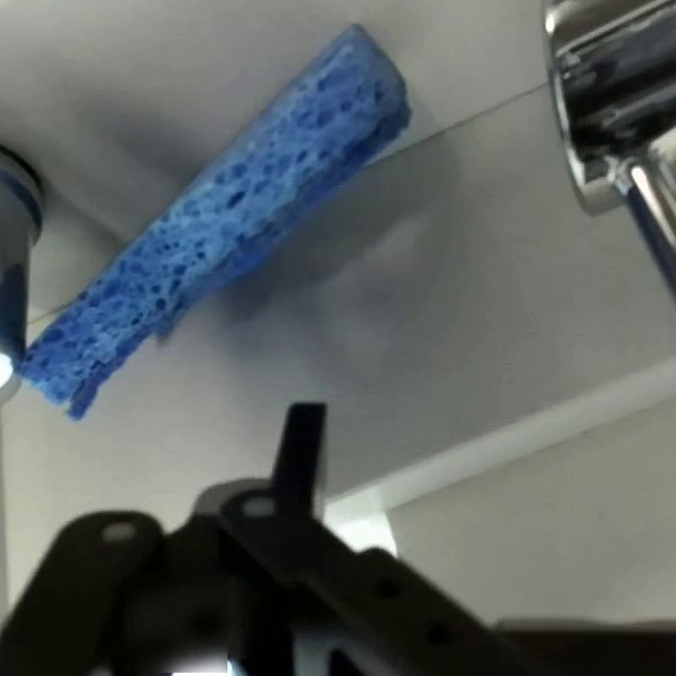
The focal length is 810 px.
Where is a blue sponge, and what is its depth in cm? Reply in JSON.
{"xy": [339, 114], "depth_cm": 16.2}
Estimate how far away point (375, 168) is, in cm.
25.5
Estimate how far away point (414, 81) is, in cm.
23.3
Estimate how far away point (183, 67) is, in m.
0.209
